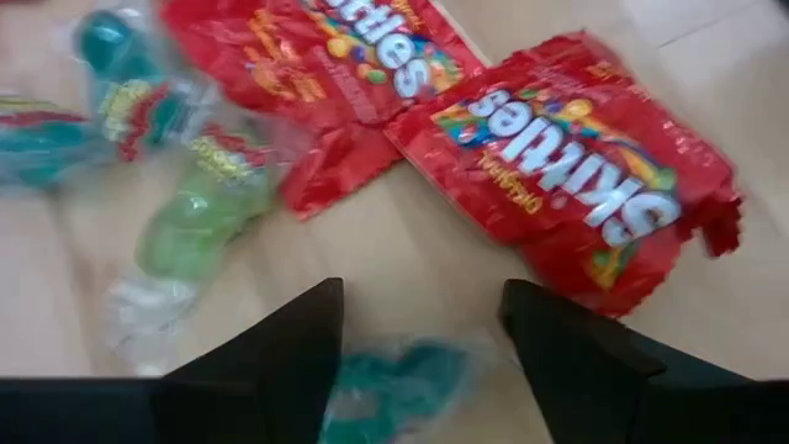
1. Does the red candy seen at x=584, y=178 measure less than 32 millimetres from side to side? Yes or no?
no
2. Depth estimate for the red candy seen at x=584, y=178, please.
91 millimetres
